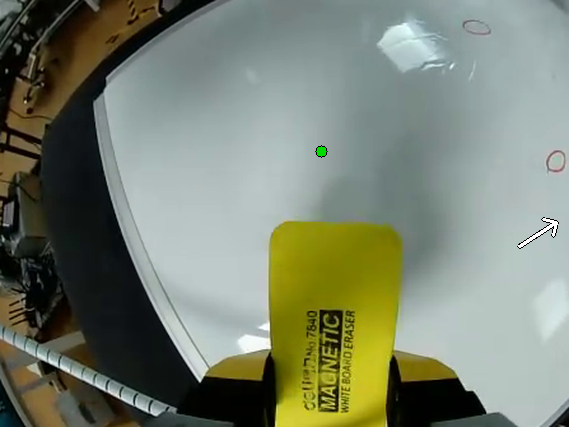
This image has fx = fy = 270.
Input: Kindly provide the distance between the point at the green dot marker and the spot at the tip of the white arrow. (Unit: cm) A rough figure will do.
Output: 21 cm
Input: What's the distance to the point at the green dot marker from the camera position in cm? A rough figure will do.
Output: 18 cm
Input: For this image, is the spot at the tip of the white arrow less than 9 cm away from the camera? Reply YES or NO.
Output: NO
